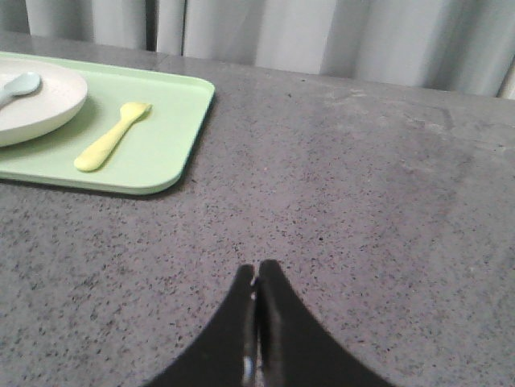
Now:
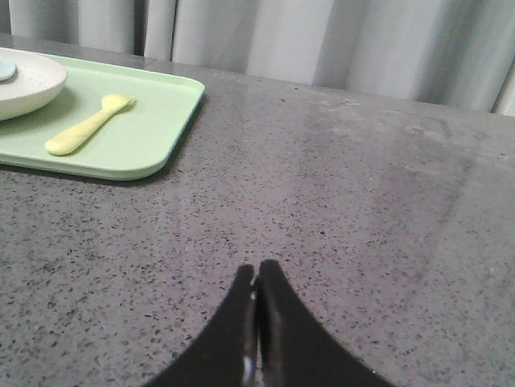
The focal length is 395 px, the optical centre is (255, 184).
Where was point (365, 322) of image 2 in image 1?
[354, 323]
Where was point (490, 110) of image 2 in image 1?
[495, 94]
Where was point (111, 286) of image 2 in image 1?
[140, 298]
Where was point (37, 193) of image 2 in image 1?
[72, 211]
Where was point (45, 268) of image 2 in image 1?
[85, 283]
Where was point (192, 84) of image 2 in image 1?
[203, 84]
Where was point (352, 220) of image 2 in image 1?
[349, 225]
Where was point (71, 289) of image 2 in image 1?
[108, 302]
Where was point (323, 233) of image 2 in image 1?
[321, 239]
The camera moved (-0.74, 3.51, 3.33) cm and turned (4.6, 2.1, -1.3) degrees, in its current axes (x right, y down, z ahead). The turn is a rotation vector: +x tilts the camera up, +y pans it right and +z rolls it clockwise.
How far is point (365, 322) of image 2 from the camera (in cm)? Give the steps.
In image 1: (354, 323)
Lens distortion: small
Without the rotation = (354, 323) rotated by (-4.6, -2.1, 1.3) degrees = (338, 361)
Shift in y = 361 - 322 = 39 px
Pixels from centre = 361 - 184 = 177 px
Depth = (focal length × move down - pixels from centre × move ahead) / shift = (395 × 3.51 - 177 × 3.33) / 39 = (1386.45 - 589.41) / 39 = 797.04 / 39 = 20.4 cm
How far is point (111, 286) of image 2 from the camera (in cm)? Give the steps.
In image 1: (140, 298)
Lens distortion: small
Without the rotation = (140, 298) rotated by (-4.6, -2.1, 1.3) degrees = (118, 332)
Shift in y = 332 - 286 = 46 px
Pixels from centre = 332 - 184 = 148 px
Depth = (focal length × move down - pixels from centre × move ahead) / shift = (395 × 3.51 - 148 × 3.33) / 46 = (1386.45 - 492.84) / 46 = 893.61 / 46 = 19.4 cm
